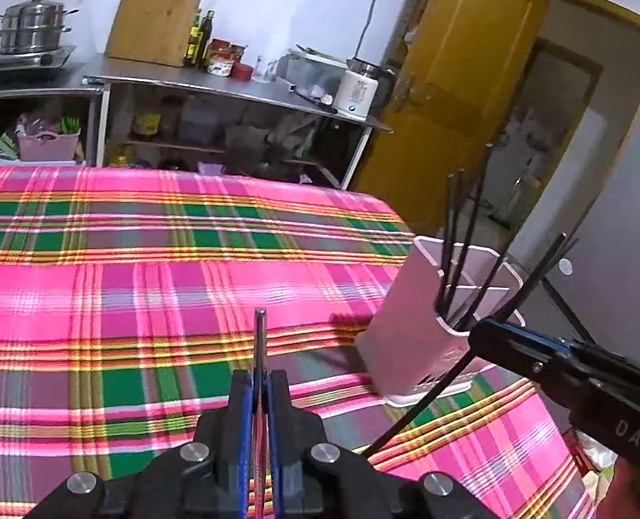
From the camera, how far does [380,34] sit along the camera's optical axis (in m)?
1.636

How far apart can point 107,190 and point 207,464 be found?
49.7 cm

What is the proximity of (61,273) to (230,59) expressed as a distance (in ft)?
4.491

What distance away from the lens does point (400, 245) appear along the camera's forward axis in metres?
0.647

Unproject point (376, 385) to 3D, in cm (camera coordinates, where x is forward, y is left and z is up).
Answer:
(36.3, -6.1, -13.0)

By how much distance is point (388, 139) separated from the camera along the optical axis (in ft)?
5.335

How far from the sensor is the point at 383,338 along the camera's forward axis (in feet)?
1.211

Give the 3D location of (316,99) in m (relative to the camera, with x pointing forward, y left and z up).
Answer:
(1.435, -0.005, 0.674)

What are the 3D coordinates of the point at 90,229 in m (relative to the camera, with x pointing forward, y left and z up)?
(0.376, 0.274, 0.041)

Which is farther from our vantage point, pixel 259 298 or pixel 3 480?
pixel 259 298

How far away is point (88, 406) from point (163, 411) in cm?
6.2

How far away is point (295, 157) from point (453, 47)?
96.7cm

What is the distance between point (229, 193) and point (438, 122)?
147.7cm

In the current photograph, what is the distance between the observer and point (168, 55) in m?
1.227

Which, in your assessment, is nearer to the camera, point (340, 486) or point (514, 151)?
point (340, 486)

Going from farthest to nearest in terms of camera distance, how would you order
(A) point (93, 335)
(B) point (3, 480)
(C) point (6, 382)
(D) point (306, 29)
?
(D) point (306, 29) > (A) point (93, 335) > (C) point (6, 382) > (B) point (3, 480)

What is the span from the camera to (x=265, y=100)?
1.167 meters

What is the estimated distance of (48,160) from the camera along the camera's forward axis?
36.28 inches

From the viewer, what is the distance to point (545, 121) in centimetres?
322.3

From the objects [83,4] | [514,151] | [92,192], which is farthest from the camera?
[514,151]

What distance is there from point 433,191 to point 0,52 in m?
2.158

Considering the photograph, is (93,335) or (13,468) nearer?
(13,468)

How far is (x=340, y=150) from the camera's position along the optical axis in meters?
1.685
